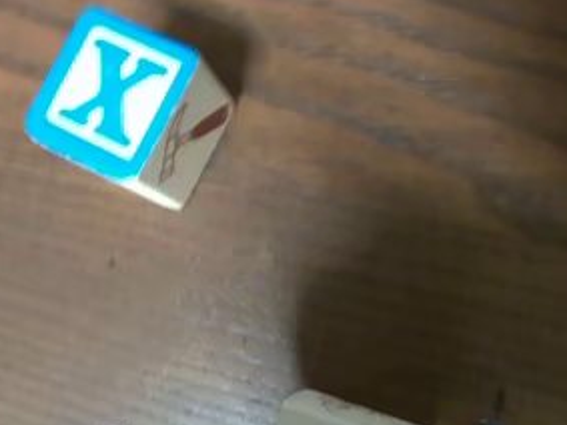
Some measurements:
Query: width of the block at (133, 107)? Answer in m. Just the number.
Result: 0.039
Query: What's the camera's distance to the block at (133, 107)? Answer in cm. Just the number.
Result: 13.3
